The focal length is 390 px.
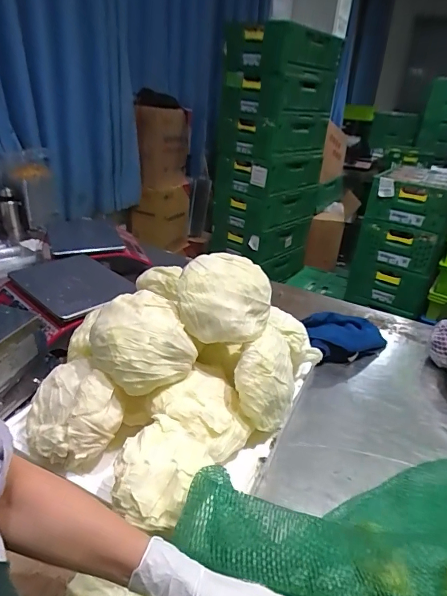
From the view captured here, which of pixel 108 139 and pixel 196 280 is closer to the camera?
pixel 196 280

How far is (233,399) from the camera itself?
0.68 meters

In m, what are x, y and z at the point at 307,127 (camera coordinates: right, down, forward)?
(0.465, -0.950, 2.188)

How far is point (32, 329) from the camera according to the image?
29.58 inches

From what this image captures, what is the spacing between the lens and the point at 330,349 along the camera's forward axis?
0.93m

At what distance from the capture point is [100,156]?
6.459 feet

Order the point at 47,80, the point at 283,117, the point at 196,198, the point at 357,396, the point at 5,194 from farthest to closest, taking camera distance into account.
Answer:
the point at 196,198, the point at 283,117, the point at 47,80, the point at 5,194, the point at 357,396

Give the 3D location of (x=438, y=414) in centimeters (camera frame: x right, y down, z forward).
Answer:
(44.9, 24.3, 82.1)

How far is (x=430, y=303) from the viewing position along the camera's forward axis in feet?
6.20

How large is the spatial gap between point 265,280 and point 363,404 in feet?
1.27

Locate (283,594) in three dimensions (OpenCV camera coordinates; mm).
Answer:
(60, 298, 395)

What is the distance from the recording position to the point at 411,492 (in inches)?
24.55

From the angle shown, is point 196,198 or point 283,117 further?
point 196,198

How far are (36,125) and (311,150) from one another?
1.43 m

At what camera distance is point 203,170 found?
8.164 feet

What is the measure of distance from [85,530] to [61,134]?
175.9 cm

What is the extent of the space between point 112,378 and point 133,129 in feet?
5.72

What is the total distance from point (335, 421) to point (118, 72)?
1858 millimetres

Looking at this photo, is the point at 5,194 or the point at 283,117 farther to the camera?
the point at 283,117

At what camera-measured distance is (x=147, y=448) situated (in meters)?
0.54

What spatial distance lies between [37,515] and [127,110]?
6.562 ft

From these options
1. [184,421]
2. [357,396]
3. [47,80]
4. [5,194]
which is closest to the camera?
[184,421]

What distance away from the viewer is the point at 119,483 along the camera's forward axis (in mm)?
513
